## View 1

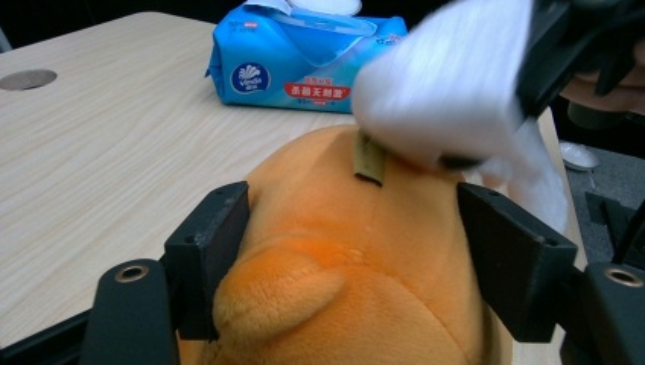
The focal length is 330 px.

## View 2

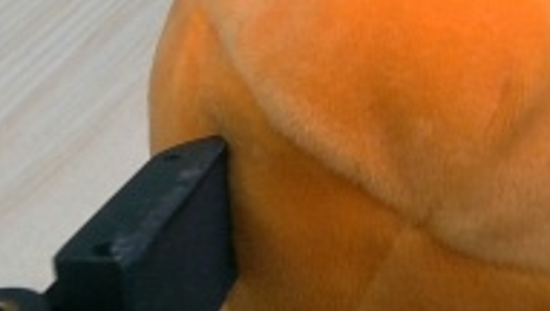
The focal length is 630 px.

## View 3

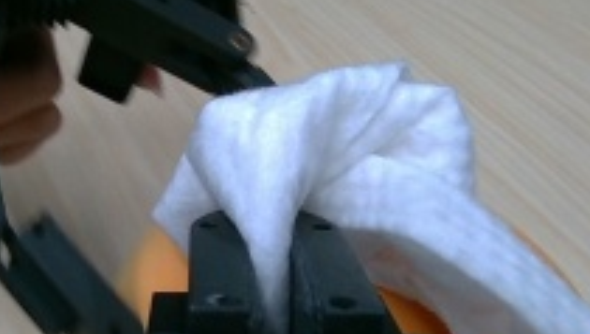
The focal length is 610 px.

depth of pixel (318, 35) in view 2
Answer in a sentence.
Looking through the camera, pixel (318, 35) in view 2 is about 7.8 cm away.

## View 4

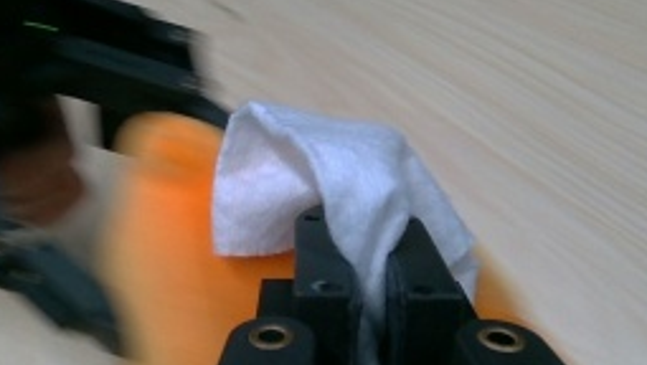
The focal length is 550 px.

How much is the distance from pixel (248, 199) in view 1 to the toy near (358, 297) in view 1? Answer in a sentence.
The straight-line distance between pixel (248, 199) in view 1 and the toy near (358, 297) in view 1 is 4.4 cm.

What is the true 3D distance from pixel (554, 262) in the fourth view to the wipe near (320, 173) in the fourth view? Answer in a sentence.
The vector from pixel (554, 262) in the fourth view to the wipe near (320, 173) in the fourth view has a length of 18.8 cm.

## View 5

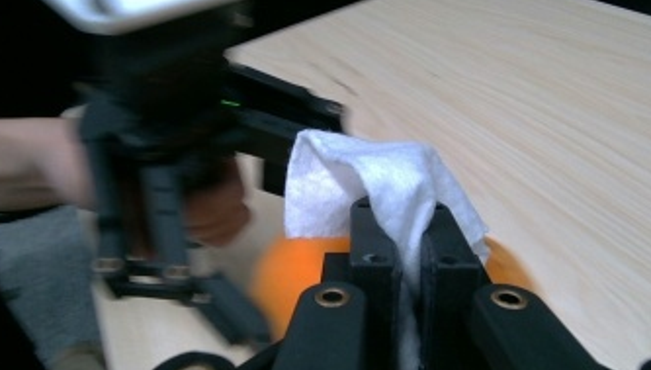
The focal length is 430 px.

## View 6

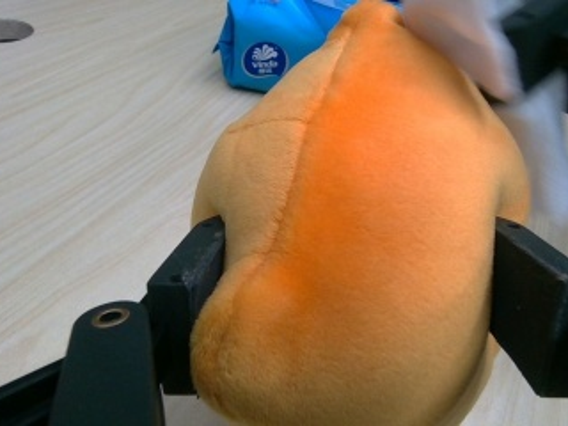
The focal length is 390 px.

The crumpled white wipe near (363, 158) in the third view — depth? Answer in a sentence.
The estimated depth of the crumpled white wipe near (363, 158) in the third view from the camera is 10.9 cm.

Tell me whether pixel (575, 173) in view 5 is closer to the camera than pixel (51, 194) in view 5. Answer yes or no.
No.

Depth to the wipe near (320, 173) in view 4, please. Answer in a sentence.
As far as I can tell, the wipe near (320, 173) in view 4 is 9.6 cm from the camera.

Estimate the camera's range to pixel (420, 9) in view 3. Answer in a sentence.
The distance from the camera to pixel (420, 9) in view 3 is 39.7 cm.

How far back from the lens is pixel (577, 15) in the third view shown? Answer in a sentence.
Pixel (577, 15) in the third view shown sits 40.2 cm from the camera.

